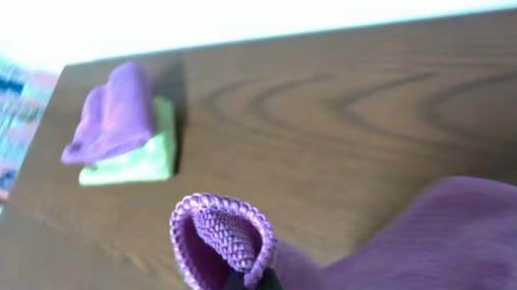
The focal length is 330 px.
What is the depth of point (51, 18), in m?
0.67
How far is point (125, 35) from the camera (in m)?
0.62
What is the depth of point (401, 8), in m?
0.36
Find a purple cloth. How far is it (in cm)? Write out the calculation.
Position in the image: (115, 130)
Opposite edges: (68, 164), (150, 85)
Apparent size = sqrt((150 - 68)**2 + (164 - 85)**2) = 114 px
Real size ~ 17.1 cm
Distance = focal length * real size / apparent size = 330 * 17.1 / 114 = 49.5 cm
